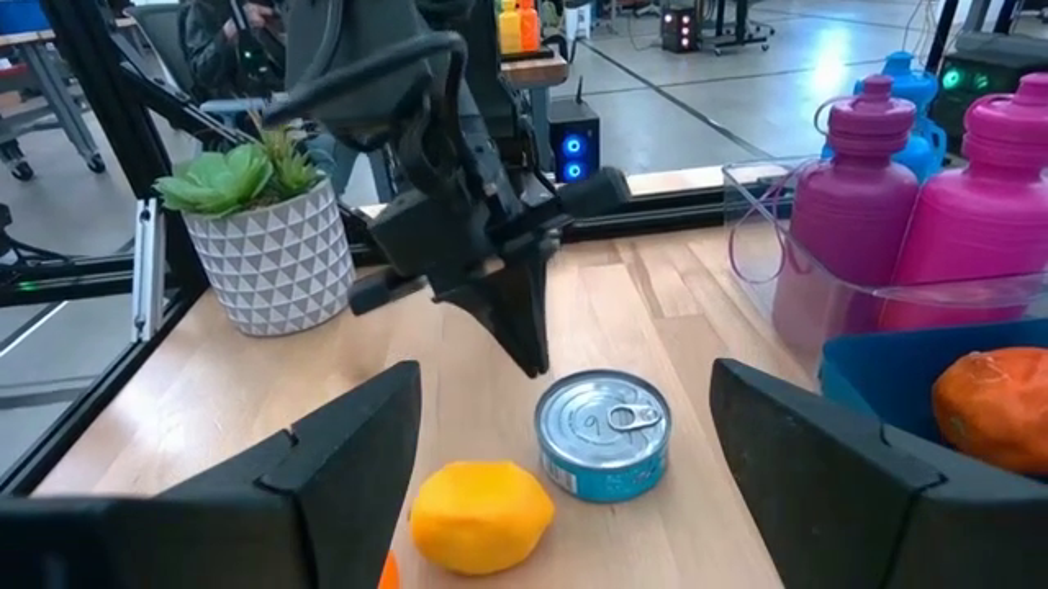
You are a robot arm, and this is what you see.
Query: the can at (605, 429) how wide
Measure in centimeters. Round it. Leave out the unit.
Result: 8
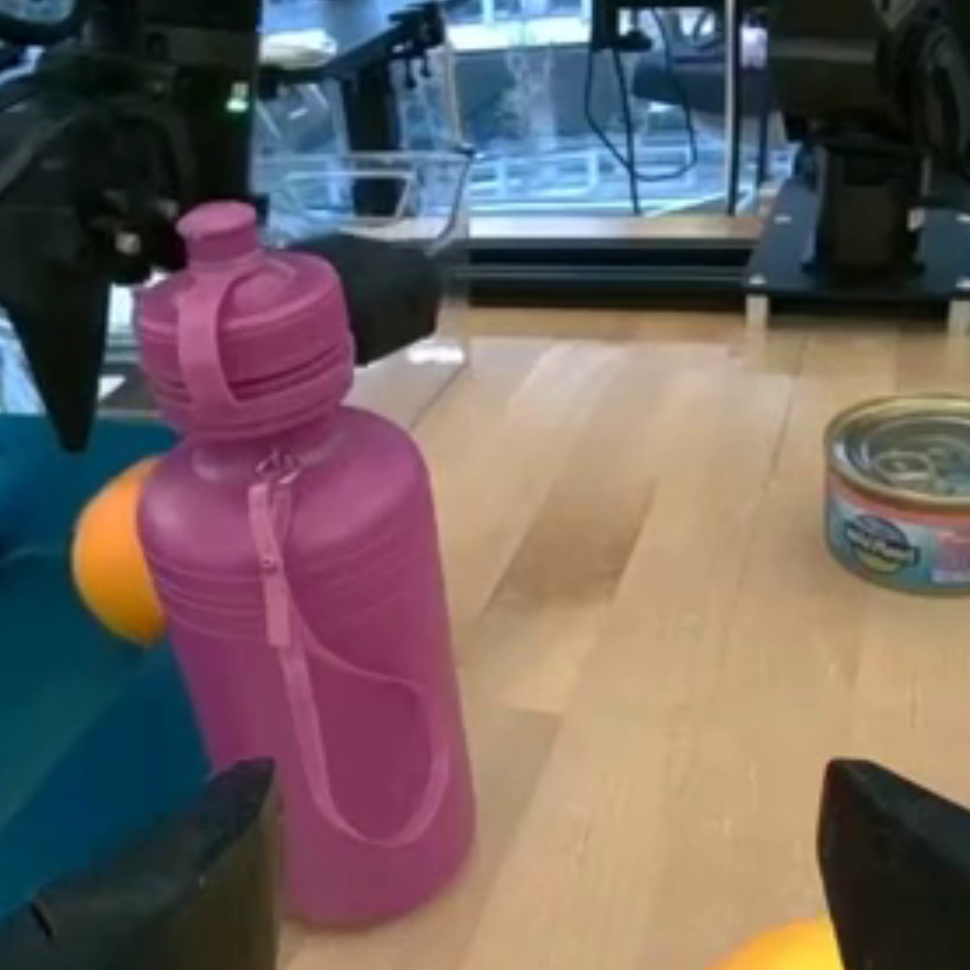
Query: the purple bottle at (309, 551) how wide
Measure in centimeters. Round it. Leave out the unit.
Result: 7
